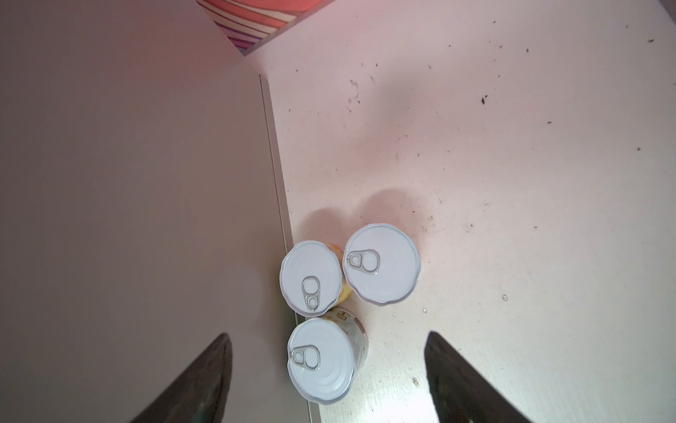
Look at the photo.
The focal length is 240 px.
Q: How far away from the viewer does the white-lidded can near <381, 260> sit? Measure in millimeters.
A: ~233 mm.
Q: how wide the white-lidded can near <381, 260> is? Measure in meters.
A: ~0.075 m.
